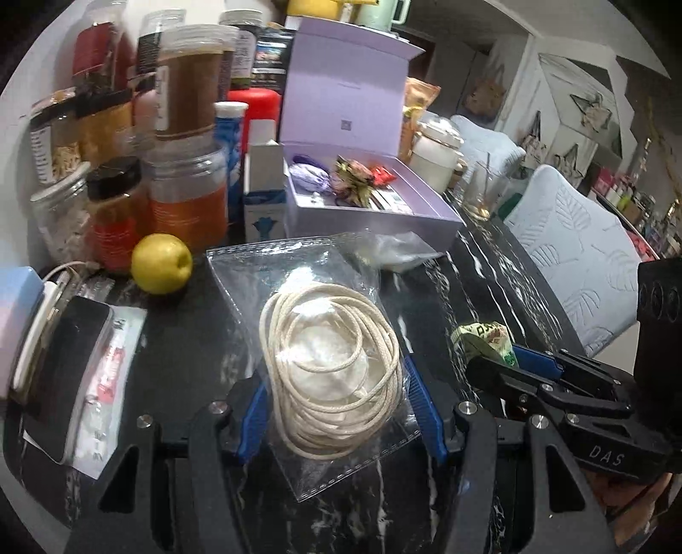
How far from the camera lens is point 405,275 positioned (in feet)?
0.98

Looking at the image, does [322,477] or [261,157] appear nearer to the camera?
[322,477]

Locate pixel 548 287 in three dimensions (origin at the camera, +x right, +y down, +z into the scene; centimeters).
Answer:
(40.3, -0.3, 38.8)

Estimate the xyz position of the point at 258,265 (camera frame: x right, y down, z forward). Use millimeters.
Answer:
(-43, -13, 136)

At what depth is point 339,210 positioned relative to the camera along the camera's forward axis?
25.6 centimetres

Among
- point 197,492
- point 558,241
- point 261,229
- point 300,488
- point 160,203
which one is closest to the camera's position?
point 197,492

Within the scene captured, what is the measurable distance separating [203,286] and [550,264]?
0.64 meters

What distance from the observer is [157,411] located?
0.14 meters

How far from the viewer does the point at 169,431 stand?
0.06m

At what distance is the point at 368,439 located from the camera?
0.10 meters

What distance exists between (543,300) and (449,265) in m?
0.20

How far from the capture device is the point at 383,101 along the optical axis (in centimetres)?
38.6

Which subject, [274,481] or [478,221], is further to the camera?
[478,221]

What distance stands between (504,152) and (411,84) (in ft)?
1.26

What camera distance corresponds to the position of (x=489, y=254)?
39.5cm

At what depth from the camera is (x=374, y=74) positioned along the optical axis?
356 millimetres

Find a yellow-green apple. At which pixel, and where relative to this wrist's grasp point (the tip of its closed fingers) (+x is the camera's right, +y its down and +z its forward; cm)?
[161,263], offset (-14.4, -5.5, 4.6)

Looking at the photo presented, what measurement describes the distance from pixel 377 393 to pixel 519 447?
0.06 meters
